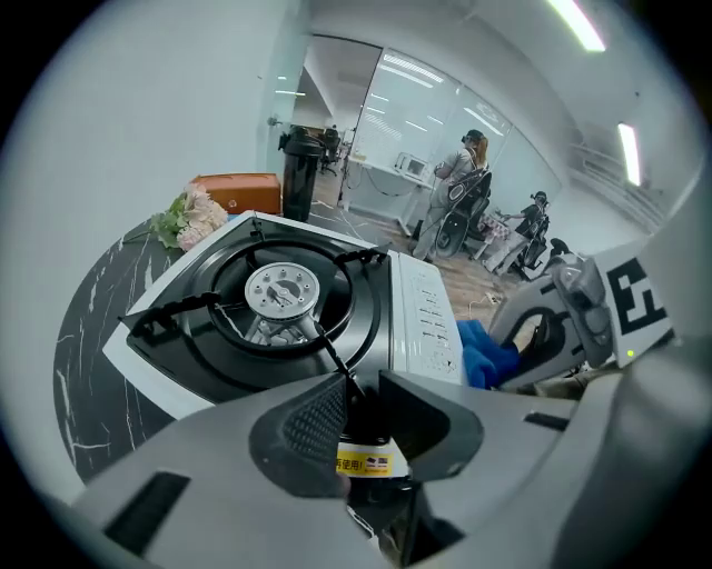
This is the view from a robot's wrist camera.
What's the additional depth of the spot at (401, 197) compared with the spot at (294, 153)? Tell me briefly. By about 181.6 centimeters.
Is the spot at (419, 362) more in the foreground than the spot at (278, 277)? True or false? True
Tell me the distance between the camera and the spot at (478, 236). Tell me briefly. Roughly 237.9 centimeters from the viewpoint.
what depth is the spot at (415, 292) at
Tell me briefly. The spot at (415, 292) sits about 18.7 centimeters away.
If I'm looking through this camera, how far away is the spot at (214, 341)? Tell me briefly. Estimated at 9.5 centimeters.
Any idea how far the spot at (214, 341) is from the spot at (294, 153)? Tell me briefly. About 37.5 centimeters apart.
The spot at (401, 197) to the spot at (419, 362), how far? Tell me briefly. My estimate is 242.8 centimeters.
